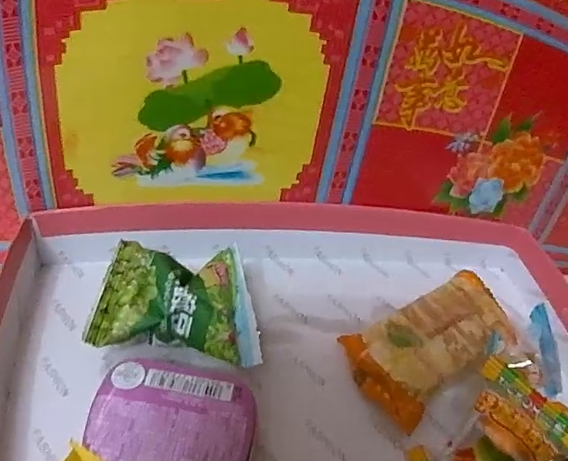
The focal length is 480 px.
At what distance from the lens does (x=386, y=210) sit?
0.252m

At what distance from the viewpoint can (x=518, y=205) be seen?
0.884ft

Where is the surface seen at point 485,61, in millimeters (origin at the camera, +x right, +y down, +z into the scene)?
(96, -88, 208)

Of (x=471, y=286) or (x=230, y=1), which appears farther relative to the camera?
(x=471, y=286)

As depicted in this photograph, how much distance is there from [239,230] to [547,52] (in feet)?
0.616

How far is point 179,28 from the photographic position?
6.97 inches

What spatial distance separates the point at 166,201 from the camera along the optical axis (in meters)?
0.226

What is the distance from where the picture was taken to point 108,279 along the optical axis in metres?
0.192

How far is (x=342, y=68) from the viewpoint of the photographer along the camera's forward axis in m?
0.202

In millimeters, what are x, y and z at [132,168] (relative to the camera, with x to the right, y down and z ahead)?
(-69, -31, 211)

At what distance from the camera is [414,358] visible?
18.1 cm

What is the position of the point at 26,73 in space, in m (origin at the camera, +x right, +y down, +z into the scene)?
(-0.103, -0.072, 0.170)

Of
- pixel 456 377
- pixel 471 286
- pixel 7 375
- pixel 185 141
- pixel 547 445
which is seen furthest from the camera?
pixel 471 286

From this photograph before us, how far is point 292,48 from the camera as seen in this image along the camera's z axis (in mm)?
192

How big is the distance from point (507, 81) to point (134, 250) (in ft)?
0.649

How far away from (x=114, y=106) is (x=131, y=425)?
0.131m

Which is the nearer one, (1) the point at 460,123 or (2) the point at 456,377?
(2) the point at 456,377

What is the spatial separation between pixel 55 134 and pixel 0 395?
0.113 metres

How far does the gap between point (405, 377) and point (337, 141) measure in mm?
114

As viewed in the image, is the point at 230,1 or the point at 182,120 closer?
the point at 230,1

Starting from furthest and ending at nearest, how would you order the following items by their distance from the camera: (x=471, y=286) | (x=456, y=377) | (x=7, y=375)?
(x=471, y=286)
(x=456, y=377)
(x=7, y=375)

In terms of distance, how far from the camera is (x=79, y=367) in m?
0.177

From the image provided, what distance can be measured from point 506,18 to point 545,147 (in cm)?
8.5
